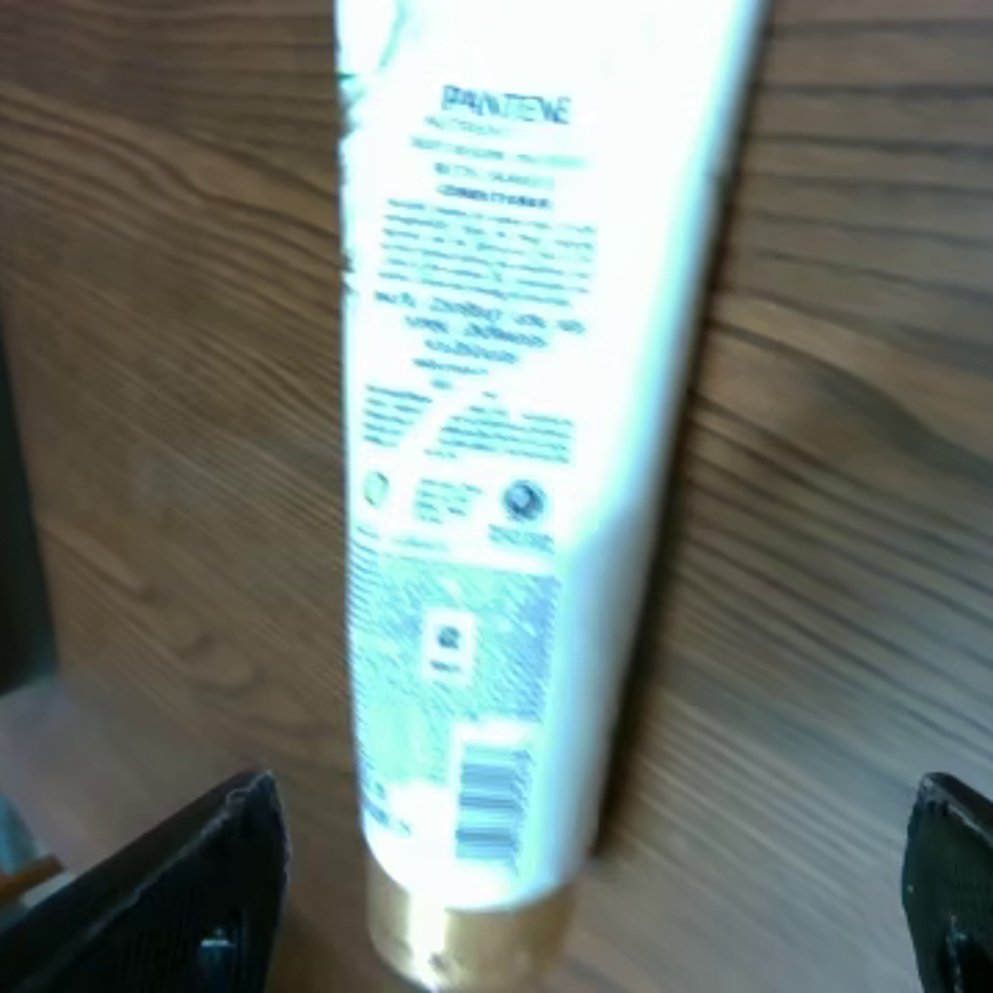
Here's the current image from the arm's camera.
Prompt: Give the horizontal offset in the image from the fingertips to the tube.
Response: 8 millimeters to the left

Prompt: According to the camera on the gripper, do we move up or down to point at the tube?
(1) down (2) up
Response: (2)

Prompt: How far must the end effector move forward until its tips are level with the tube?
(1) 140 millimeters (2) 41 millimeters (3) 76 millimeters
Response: (3)

